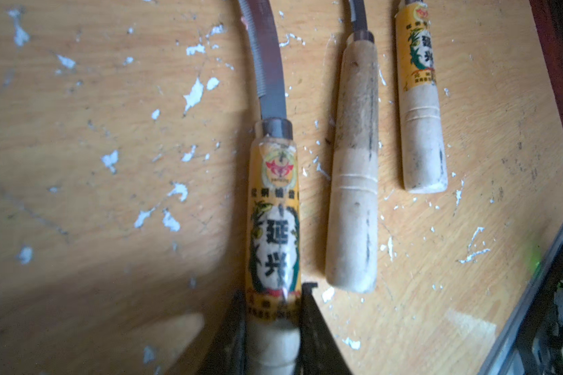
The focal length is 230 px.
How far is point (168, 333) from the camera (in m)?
0.085
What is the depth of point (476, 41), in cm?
24.7
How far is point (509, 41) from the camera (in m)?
0.296
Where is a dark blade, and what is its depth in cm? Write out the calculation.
Position in the image: (271, 99)
Edge pixels: (250, 46), (277, 40)
Size in pixels = √((277 − 250)² + (46 − 40)²) = 28 px
Actual size ≈ 1.2 cm
Distance from the camera = focal length × actual size / size in pixels = 230 × 1.2 / 28 = 9.9 cm
